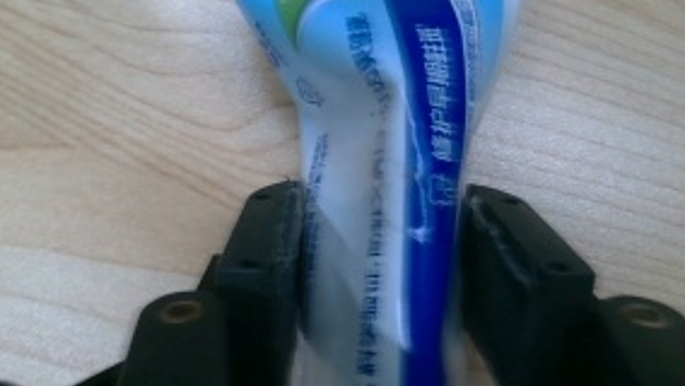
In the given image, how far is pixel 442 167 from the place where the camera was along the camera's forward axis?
77 mm

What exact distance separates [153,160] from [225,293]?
5.4cm

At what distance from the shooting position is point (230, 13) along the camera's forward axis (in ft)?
0.388

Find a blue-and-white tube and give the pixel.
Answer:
(389, 148)

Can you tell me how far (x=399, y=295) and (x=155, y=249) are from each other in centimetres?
6.0

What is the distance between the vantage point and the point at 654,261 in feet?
0.366

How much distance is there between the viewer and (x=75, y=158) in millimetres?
113

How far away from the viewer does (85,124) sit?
0.374 feet

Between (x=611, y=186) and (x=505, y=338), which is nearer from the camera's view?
(x=505, y=338)

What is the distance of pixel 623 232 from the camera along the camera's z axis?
0.112 meters

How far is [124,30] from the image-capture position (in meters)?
0.117

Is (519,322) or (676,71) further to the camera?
(676,71)

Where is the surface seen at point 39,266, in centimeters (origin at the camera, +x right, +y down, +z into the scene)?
(-6.4, 1.6, 11.0)

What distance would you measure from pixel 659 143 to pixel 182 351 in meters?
0.108

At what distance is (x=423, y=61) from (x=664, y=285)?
0.076 meters

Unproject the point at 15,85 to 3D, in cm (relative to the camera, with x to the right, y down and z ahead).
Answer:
(-7.2, -2.4, 11.5)

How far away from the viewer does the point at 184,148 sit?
0.372 feet
